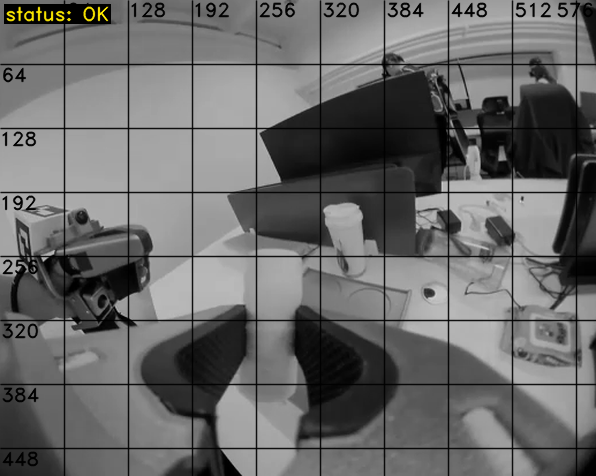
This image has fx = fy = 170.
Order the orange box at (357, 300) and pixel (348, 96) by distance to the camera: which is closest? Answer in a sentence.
Depth-wise, of the orange box at (357, 300) and pixel (348, 96), the nearer is the orange box at (357, 300).
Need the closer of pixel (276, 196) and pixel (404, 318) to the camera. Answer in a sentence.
Of pixel (276, 196) and pixel (404, 318), the lower depth value goes to pixel (404, 318).
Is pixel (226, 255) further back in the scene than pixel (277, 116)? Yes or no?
no
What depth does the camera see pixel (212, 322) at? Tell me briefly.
The camera is separated from pixel (212, 322) by 7.6 centimeters.
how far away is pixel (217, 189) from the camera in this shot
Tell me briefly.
Measured from the camera, pixel (217, 189) is 163.3 centimeters away.
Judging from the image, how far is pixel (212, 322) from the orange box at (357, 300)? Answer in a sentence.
The estimated distance from the orange box at (357, 300) to pixel (212, 322) is 32.2 centimeters.
